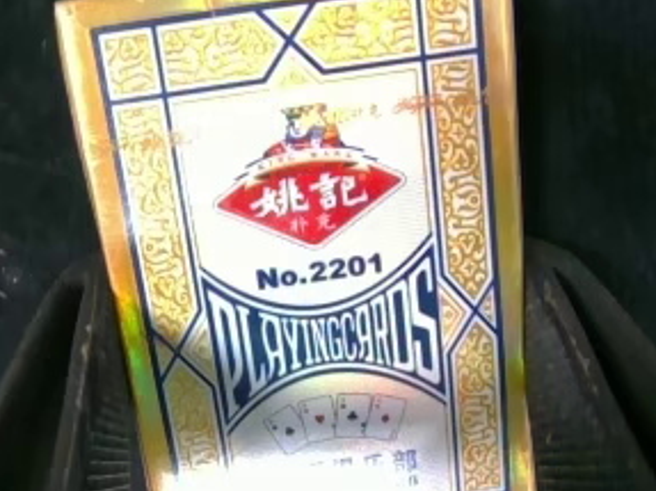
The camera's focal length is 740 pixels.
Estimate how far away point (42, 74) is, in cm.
11.5
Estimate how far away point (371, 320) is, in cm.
11.4
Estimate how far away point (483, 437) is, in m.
0.120
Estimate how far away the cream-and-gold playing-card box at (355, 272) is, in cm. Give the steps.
Real size ≈ 6.2 cm
Edges: (117, 305), (520, 250)
Size in pixels = sqrt((520 - 117)^2 + (305 - 250)^2) = 407 px
Distance from the camera = focal length * real size / size in pixels = 740 * 6.2 / 407 = 11.3 cm
